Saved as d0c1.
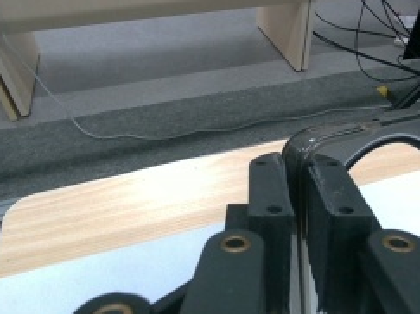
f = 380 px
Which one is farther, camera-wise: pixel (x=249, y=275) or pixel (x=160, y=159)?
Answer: Pixel (x=160, y=159).
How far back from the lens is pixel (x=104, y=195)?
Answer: 0.35 meters.
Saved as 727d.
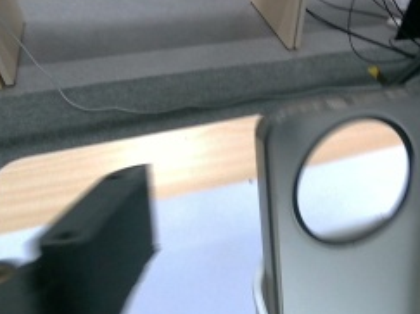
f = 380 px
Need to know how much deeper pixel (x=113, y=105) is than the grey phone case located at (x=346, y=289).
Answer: 1.34 meters.
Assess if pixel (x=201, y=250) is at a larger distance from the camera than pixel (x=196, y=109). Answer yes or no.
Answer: No.
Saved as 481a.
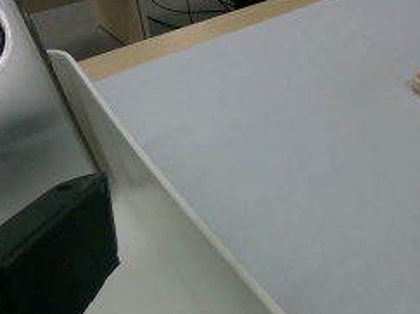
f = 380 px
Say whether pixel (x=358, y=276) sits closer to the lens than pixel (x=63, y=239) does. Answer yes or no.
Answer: No.
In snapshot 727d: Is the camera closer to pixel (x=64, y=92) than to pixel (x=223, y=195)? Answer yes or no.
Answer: No.
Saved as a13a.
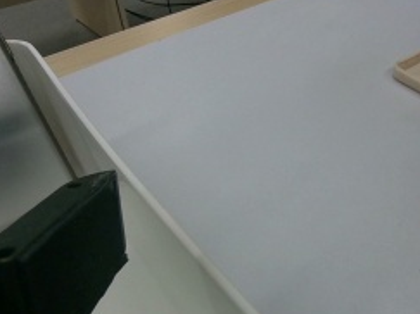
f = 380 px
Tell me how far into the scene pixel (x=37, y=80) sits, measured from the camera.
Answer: 0.24 meters.
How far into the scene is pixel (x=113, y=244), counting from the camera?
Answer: 0.09 meters.
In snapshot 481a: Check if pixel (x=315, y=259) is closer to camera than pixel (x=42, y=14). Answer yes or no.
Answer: Yes.
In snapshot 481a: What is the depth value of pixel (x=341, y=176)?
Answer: 0.28 meters.
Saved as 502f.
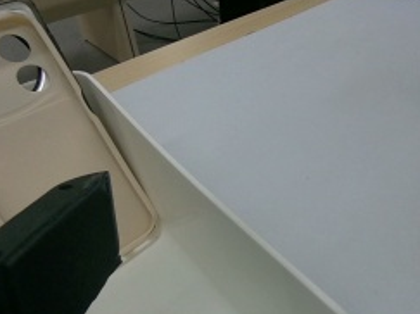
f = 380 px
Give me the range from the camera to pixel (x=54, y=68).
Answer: 0.26 meters.
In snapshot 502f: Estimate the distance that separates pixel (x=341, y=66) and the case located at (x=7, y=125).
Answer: 0.35 meters.
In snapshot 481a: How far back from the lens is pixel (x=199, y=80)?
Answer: 0.40 meters.
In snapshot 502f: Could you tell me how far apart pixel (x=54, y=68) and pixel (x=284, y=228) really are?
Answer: 0.19 meters.
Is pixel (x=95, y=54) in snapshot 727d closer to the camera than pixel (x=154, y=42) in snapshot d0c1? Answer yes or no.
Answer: Yes.
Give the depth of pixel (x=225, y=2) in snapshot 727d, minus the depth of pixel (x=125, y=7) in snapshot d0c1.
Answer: 0.67 meters.
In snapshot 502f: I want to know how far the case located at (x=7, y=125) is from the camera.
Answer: 0.25 meters.
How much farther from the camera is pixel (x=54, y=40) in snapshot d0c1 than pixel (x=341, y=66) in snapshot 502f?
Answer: 1.70 meters.
